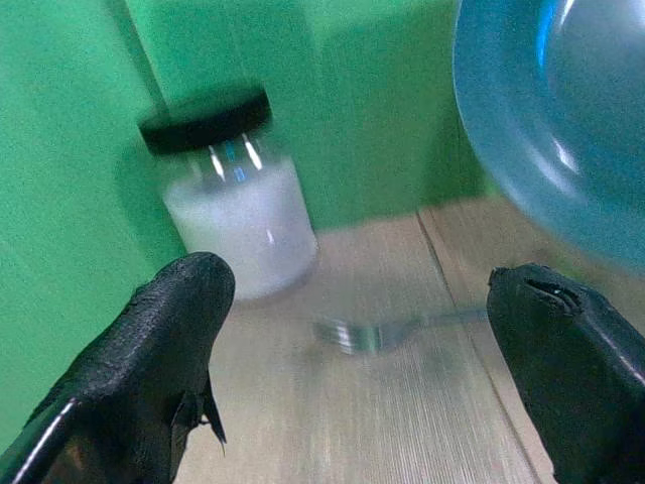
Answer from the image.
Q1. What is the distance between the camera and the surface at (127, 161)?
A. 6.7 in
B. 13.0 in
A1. B

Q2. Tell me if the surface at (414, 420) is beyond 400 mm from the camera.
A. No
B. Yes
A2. A

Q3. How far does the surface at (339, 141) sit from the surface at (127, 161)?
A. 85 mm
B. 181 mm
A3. B

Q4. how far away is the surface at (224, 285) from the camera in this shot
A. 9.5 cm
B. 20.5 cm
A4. A

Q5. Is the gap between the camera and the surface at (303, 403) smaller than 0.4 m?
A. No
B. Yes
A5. B

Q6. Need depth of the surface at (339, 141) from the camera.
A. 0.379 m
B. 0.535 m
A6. A

